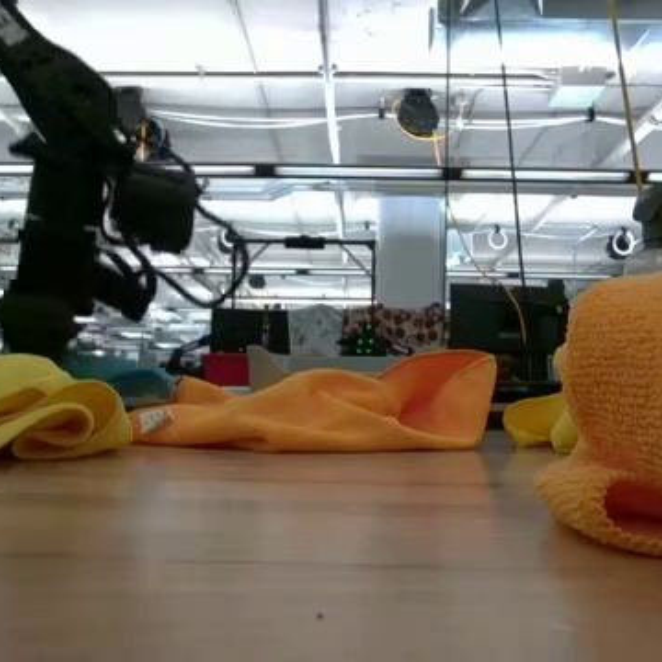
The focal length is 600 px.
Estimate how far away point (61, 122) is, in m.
0.480
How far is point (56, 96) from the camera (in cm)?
47.8
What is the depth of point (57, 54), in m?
0.483
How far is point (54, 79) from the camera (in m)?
0.479
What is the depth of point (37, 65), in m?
0.475
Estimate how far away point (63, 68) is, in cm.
48.3
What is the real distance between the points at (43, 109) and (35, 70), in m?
0.029
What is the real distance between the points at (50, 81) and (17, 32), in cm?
4.9
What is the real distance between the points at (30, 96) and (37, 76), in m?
0.024
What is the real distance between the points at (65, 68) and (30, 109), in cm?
5.4
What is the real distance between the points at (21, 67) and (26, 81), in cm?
1.2
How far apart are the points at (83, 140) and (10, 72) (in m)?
0.075
